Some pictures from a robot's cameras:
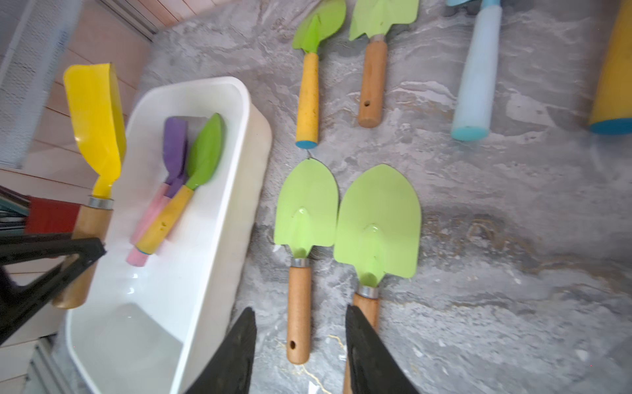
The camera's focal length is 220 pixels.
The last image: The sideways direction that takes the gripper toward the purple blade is left.
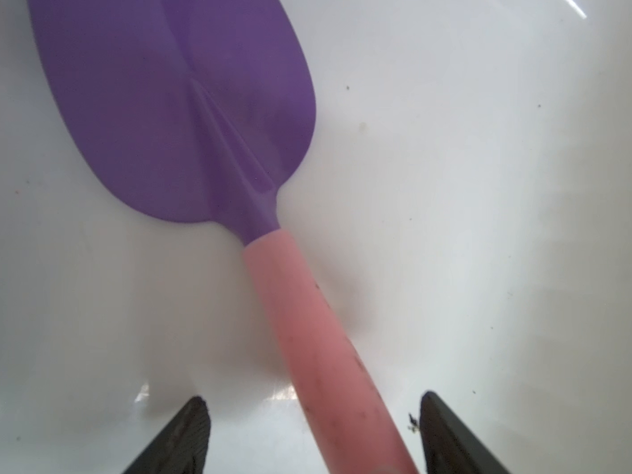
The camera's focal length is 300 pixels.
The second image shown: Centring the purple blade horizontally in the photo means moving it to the right.
